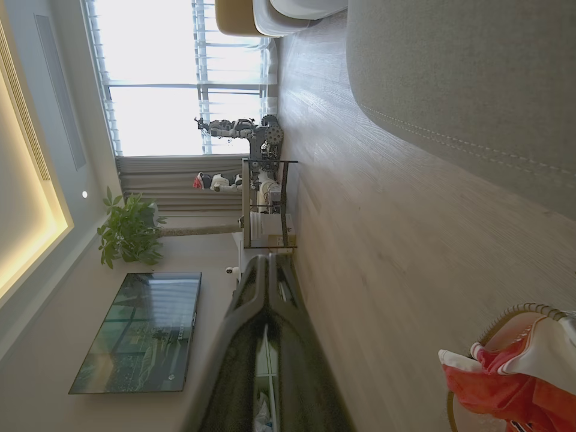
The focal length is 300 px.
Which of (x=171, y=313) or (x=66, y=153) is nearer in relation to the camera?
(x=171, y=313)

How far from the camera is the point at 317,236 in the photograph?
74.56 inches

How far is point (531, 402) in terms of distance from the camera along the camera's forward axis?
1.355ft

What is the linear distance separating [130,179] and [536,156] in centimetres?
420.4

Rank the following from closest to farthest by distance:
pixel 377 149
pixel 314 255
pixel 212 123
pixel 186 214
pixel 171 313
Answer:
pixel 377 149 < pixel 314 255 < pixel 171 313 < pixel 212 123 < pixel 186 214

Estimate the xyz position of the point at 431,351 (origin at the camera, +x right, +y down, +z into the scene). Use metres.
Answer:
(0.368, 0.351, 0.797)

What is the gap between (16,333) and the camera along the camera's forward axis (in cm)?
225.6

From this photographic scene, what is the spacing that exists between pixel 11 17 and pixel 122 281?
108.87 inches

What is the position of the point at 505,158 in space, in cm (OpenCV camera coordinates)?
(16.3, -4.3, 23.4)

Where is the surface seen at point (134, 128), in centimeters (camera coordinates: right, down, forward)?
(-199.7, -114.2, 369.7)

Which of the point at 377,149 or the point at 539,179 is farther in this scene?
the point at 377,149

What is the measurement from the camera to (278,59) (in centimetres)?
318.3

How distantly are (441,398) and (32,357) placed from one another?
9.227 ft

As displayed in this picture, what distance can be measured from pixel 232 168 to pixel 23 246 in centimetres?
234.6

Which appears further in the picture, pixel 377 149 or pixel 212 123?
pixel 212 123

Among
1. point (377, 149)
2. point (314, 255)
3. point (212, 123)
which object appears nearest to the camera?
point (377, 149)

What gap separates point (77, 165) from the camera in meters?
3.516

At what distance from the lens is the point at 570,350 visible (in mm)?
335

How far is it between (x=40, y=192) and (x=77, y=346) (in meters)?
1.840

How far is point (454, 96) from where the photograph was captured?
0.856 ft

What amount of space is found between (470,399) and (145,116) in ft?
13.493

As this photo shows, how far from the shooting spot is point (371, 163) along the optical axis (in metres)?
1.101

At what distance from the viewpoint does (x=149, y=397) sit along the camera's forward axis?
1.871m
